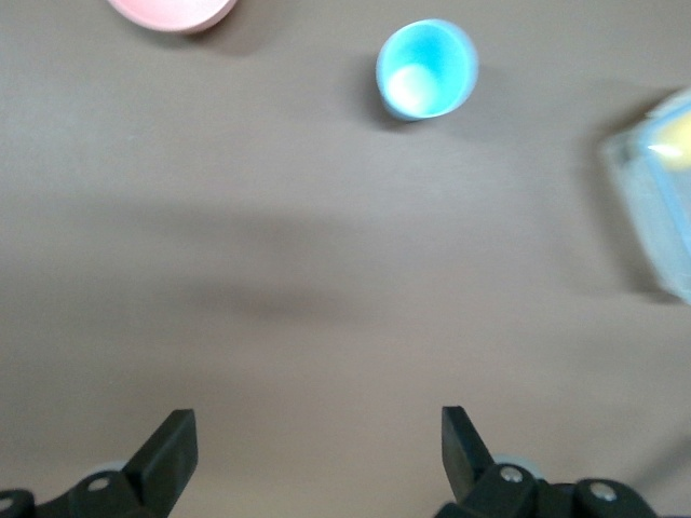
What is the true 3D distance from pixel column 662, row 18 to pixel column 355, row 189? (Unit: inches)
~13.6in.
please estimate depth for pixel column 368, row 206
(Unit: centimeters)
~44.4cm.
